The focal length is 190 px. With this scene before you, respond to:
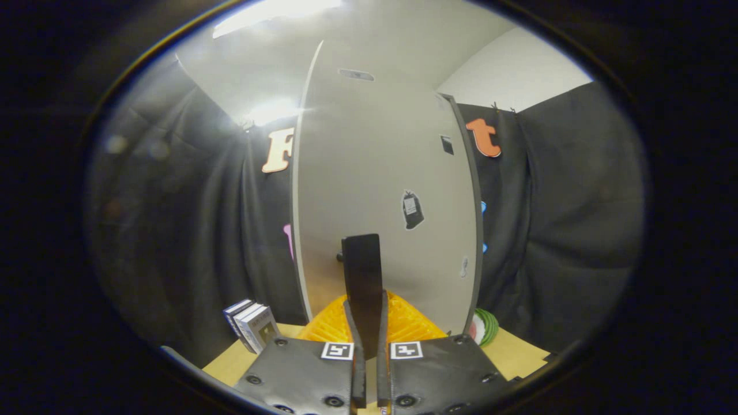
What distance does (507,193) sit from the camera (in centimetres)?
80.0

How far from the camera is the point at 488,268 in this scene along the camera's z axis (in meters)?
0.807

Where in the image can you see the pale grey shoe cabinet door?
(380, 190)

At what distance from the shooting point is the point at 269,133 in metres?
0.878

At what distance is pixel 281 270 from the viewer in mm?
783

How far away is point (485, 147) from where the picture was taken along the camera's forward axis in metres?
0.823

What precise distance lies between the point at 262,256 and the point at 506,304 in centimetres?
139.1

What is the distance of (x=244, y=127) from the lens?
33.02 inches

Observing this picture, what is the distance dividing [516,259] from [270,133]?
158.9 cm

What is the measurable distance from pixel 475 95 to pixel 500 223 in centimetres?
139.9

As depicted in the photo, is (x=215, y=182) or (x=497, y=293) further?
(x=497, y=293)

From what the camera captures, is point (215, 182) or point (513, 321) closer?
point (215, 182)

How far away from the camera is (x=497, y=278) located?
0.807 metres

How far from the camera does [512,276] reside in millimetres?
797

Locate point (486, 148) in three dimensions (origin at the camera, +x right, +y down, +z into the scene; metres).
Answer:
(0.600, -0.404, 0.821)

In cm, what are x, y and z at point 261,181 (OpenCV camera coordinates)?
(-57.6, -19.5, 83.1)

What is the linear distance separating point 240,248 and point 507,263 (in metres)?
1.373
